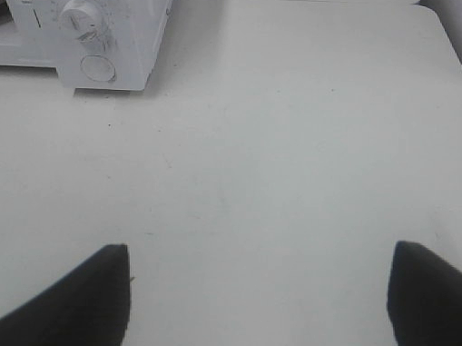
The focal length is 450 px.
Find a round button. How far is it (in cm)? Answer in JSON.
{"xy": [98, 68], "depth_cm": 49.6}
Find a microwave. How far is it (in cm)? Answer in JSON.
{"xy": [82, 16], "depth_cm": 43.4}
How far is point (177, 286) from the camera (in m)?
0.364
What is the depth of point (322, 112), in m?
0.519
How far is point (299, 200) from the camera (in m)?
0.428
